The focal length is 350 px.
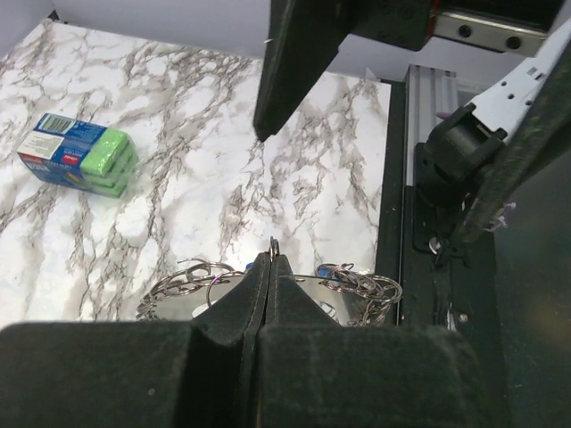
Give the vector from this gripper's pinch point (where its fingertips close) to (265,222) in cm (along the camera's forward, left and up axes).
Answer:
(33.8, 2.5, 1.3)

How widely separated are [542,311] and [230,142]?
0.496 meters

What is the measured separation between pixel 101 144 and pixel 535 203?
2.086 feet

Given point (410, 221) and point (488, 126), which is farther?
point (410, 221)

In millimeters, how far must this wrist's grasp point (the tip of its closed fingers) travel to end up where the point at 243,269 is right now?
308

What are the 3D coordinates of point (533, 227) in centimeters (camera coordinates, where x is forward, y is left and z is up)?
(50.8, -36.1, -1.4)

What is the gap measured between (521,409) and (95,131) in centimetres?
62.1

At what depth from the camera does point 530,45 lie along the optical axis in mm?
141

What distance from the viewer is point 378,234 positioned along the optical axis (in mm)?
493

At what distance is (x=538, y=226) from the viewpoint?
1.669 feet

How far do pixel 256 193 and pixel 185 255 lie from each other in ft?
0.440

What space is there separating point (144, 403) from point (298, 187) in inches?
19.55

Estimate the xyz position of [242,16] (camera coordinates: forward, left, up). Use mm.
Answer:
(657, 87, 383)

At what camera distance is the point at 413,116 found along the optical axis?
0.616 meters

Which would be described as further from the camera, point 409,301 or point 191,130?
point 191,130

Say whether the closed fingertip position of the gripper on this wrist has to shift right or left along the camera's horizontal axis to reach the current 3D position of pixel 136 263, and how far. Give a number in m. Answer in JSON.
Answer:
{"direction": "left", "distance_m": 0.187}

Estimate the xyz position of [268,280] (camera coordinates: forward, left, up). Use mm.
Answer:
(112, 6, -20)

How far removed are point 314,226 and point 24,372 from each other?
0.462m

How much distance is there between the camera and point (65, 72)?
62.0 cm

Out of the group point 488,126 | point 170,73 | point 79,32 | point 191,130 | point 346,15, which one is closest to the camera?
point 346,15

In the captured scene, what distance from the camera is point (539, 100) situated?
96 mm

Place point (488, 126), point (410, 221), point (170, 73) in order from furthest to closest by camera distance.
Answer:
1. point (170, 73)
2. point (410, 221)
3. point (488, 126)

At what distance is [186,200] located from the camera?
498 millimetres

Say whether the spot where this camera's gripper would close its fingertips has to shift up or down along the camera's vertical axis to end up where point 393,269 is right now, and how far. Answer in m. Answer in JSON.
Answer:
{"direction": "down", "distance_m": 0.050}

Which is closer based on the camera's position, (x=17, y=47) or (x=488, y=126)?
(x=488, y=126)

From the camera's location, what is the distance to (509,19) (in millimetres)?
142

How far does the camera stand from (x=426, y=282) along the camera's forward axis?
0.456m
